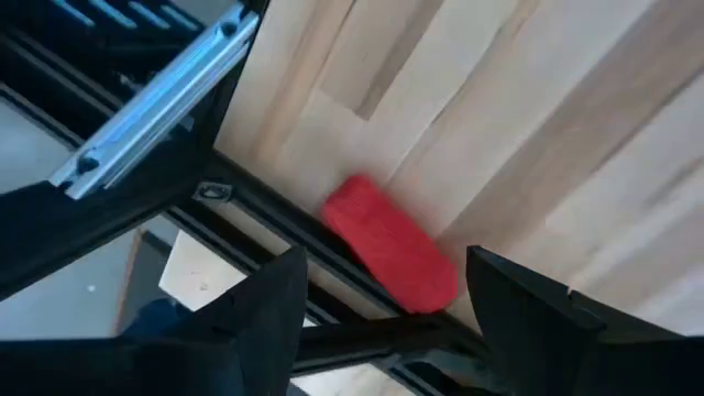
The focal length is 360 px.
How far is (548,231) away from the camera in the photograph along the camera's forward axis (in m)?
0.234

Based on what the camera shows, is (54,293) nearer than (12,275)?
No

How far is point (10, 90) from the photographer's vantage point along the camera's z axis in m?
0.285

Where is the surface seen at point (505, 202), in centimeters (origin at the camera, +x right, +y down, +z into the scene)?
(9.8, 0.1, 23.5)

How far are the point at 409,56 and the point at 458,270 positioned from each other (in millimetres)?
152

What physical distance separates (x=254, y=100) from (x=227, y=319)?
0.221m

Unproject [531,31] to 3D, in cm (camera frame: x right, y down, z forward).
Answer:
(9.6, -9.4, 19.5)

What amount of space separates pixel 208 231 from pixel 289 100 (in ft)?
0.417

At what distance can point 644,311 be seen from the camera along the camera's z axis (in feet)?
0.776

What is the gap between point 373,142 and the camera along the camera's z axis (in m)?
0.244

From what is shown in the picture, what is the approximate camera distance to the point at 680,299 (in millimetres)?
227

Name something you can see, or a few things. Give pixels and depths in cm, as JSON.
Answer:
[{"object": "black frame rail", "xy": [287, 224], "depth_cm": 27.1}, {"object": "red roll", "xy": [391, 244], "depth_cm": 23.5}]

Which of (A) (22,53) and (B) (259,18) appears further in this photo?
(A) (22,53)

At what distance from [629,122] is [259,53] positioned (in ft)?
0.759

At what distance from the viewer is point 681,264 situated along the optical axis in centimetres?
21.9

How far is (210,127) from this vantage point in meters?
0.269

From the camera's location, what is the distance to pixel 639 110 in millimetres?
195
